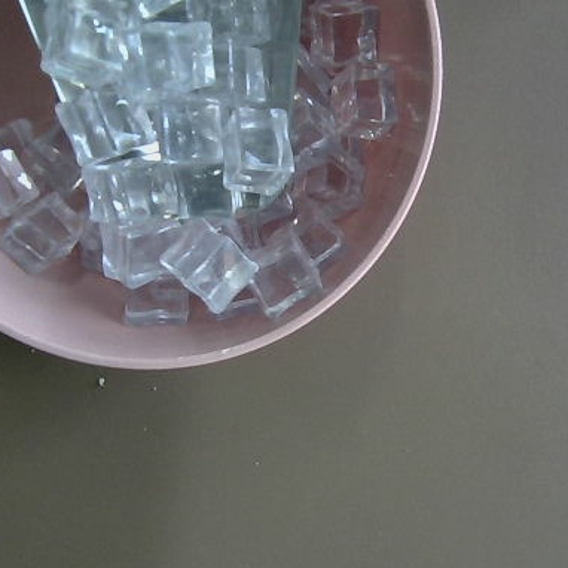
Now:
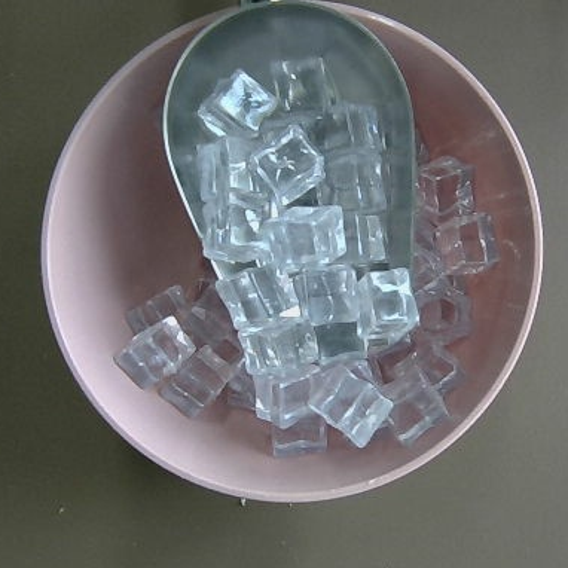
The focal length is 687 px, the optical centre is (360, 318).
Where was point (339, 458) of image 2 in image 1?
[199, 330]
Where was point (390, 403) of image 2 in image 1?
[255, 266]
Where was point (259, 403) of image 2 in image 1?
[106, 259]
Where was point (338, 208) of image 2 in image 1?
[206, 25]
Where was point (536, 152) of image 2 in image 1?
[456, 17]
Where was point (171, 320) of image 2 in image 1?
[8, 154]
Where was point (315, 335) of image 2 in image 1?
[176, 184]
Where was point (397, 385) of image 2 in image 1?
[268, 251]
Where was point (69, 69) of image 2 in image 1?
out of view
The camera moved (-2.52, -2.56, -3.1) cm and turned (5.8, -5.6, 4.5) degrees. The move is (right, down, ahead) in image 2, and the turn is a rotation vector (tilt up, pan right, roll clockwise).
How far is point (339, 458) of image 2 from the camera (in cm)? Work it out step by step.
Same point in image 1: (199, 330)
Lens distortion: small
Without the rotation = (199, 330) rotated by (-5.8, 5.6, -4.5) degrees = (272, 409)
Shift in x = 272 - 339 = -67 px
Pixels from centre = 272 - 360 = -88 px
Depth = (focal length * move right - pixels from centre * move ahead) / shift = (687 * (-2.52) - (-88) * (-3.1)) / (-67) = (-1731.24 - 272.8) / (-67) = -2004.04 / (-67) = 29.9 cm
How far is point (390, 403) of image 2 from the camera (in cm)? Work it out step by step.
Same point in image 1: (255, 266)
Lens distortion: small
Without the rotation = (255, 266) rotated by (-5.8, 5.6, -4.5) degrees = (322, 341)
Shift in x = 322 - 390 = -68 px
Pixels from centre = 322 - 360 = -38 px
Depth = (focal length * move right - pixels from centre * move ahead) / shift = (687 * (-2.52) - (-38) * (-3.1)) / (-68) = (-1731.24 - 117.8) / (-68) = -1849.04 / (-68) = 27.2 cm
